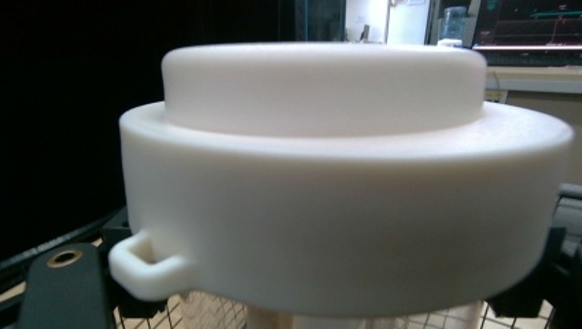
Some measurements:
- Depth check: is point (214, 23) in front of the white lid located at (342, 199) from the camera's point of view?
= No
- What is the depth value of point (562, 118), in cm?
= 110.3
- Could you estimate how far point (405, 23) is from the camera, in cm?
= 404.0
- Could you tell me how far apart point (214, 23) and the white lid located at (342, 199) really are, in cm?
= 136.9
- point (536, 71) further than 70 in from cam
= No
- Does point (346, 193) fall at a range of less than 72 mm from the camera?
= Yes
